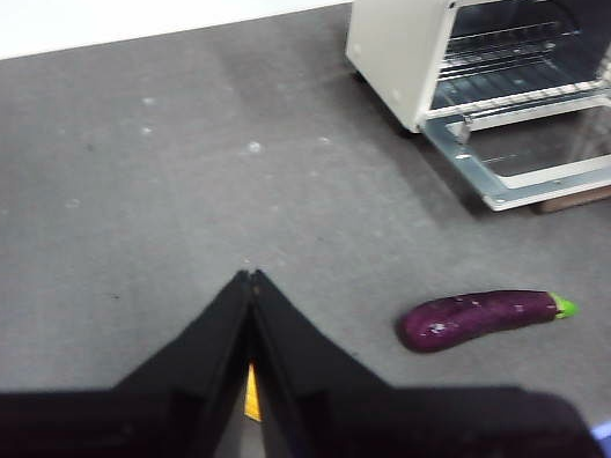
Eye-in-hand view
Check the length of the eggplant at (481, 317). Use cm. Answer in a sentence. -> The longest visible dimension of the eggplant at (481, 317) is 15.0 cm.
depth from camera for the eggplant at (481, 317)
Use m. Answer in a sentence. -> The z-distance from the camera to the eggplant at (481, 317) is 0.458 m.
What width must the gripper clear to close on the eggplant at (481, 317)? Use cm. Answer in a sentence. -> For the eggplant at (481, 317), the width is 3.5 cm.
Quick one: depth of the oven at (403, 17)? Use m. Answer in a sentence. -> The distance between the lens and the oven at (403, 17) is 0.622 m.
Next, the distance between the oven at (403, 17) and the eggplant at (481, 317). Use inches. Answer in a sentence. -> The distance from the oven at (403, 17) to the eggplant at (481, 317) is 13.9 in.
